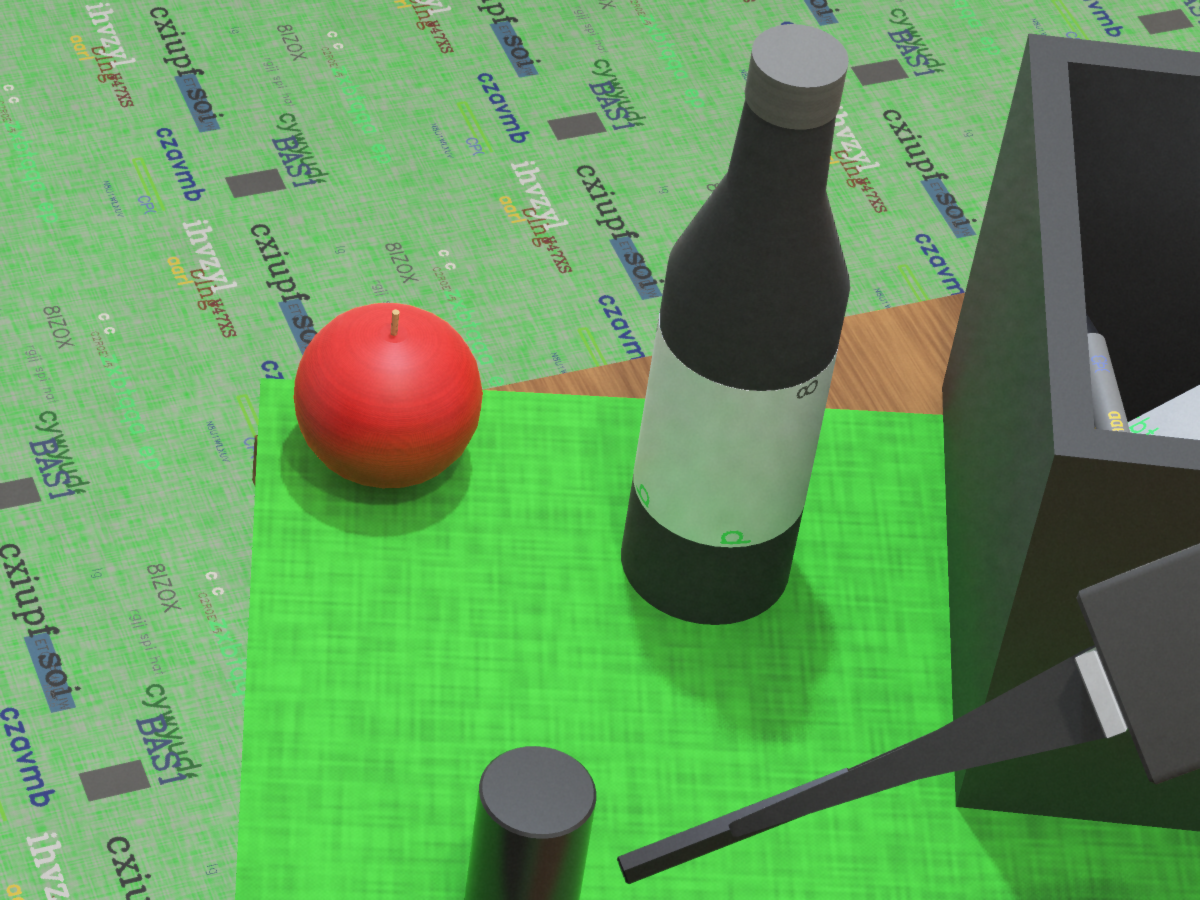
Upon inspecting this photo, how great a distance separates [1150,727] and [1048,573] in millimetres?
219

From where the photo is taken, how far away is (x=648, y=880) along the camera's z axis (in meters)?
1.189

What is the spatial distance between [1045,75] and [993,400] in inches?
4.34

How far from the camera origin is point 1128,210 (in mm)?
1280

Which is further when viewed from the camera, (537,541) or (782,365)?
(537,541)

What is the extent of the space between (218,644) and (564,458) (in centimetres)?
116.2

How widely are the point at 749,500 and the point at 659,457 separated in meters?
0.033

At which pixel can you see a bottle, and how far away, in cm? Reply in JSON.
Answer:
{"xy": [744, 352], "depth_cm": 117.5}

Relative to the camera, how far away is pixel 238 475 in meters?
2.556

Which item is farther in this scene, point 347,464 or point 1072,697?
point 347,464

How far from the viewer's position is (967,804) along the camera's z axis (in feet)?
4.011

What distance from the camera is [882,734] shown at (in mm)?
1242

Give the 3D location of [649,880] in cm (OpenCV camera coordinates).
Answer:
(1.6, 14.0, 118.9)

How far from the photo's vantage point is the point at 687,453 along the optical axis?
1215 mm

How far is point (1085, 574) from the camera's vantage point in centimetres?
114.0

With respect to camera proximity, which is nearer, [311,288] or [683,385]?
[683,385]

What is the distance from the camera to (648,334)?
106.26 inches

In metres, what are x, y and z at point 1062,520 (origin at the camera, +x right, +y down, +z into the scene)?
(0.142, 0.022, 1.123)
